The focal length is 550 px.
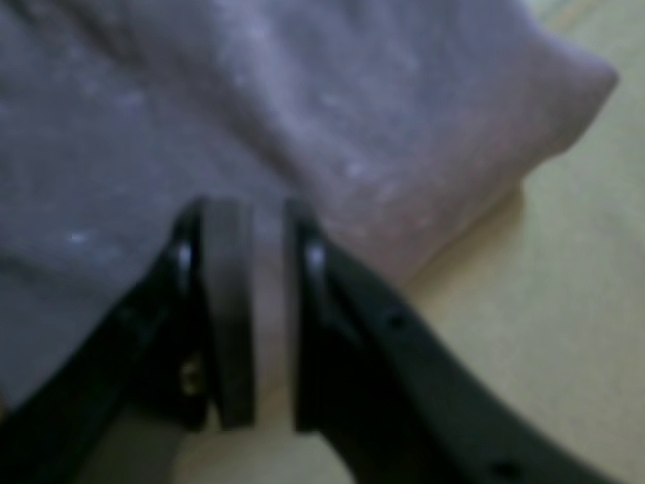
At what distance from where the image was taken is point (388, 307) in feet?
0.277

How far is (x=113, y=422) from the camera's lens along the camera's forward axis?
0.063 m

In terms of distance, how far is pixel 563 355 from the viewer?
21.1cm

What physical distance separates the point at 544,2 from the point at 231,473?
21.7 cm

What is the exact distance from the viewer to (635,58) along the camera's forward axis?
0.768 feet

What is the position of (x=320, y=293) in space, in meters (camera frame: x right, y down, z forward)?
(-0.001, 0.008, 0.088)

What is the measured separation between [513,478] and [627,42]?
8.98 inches

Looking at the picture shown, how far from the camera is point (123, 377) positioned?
0.068 m

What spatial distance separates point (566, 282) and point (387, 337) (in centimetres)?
16.1

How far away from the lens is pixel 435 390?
0.223 ft

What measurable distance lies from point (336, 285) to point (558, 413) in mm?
154

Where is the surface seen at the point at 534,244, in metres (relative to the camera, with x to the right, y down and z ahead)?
(0.079, 0.001, 0.217)

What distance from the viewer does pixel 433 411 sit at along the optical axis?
64 mm

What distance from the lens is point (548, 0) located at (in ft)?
0.765

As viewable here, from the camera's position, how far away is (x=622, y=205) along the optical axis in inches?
8.81

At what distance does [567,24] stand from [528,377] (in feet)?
0.456

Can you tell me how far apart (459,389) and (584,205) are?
0.177 meters

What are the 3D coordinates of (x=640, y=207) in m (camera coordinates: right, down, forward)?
(0.121, -0.013, 0.225)
